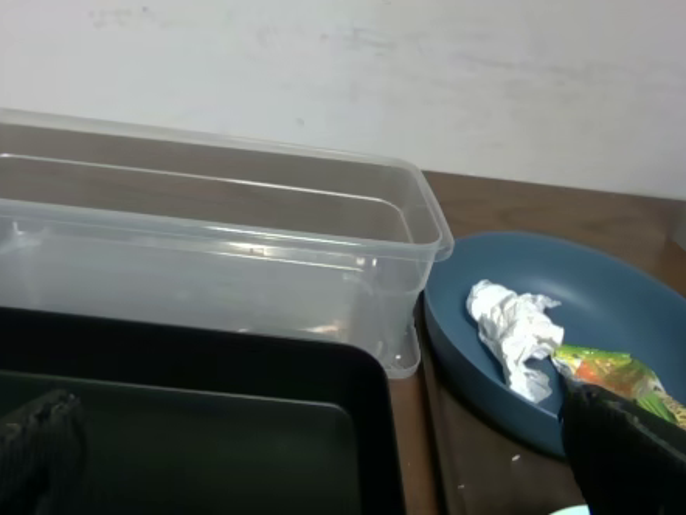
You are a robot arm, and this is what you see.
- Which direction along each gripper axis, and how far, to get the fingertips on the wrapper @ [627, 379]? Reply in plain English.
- The fingertips will meet the wrapper @ [627, 379] after a gripper-frame move of 19.3 cm to the right, 14.6 cm down and 17.2 cm forward.
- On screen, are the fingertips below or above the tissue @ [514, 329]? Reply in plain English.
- The fingertips appear below the tissue @ [514, 329] in the picture.
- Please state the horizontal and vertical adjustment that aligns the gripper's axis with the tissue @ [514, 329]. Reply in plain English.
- The sideways and vertical offset from the gripper's axis to the tissue @ [514, 329] is 12.9 cm to the right and 13.0 cm down.
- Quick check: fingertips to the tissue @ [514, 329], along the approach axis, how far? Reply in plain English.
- Depth-wise, along the approach, the tissue @ [514, 329] lies in front of the fingers by 20.3 cm.
